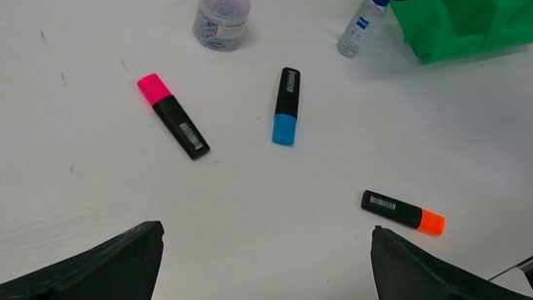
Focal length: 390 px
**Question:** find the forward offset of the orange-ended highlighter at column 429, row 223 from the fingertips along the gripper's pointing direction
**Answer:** Still 7.0 inches.

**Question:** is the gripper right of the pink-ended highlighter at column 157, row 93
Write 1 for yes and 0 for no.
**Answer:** 1

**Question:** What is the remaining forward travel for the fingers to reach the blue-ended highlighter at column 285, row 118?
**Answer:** Still 10.5 inches.

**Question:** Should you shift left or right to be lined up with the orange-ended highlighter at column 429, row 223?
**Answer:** Hmm, right.

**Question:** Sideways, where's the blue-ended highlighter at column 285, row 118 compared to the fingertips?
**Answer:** Roughly 0.4 inches right.

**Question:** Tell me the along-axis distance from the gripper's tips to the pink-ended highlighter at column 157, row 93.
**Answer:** Estimated 10.1 inches.

